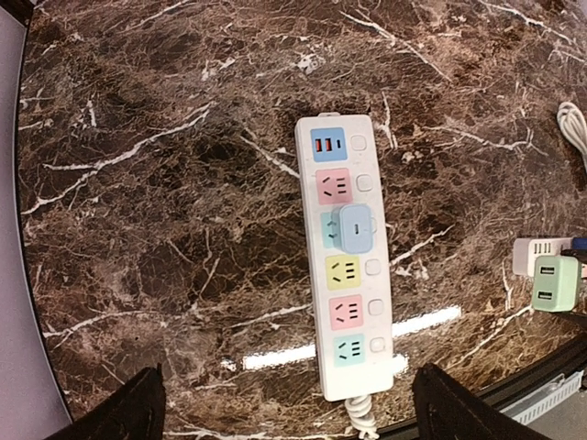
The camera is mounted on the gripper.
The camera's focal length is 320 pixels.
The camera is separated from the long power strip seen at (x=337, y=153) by 30.4 centimetres.
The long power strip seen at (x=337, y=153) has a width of 7.9 centimetres.
